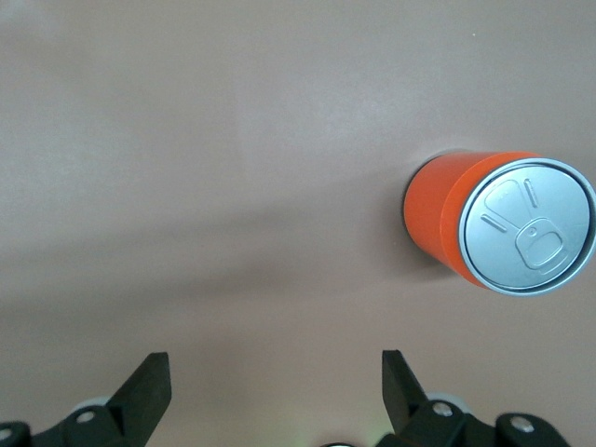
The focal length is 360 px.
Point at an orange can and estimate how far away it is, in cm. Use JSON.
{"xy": [506, 218], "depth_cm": 42.0}
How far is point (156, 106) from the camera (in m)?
0.592
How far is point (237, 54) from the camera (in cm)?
57.6
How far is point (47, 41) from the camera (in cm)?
57.4
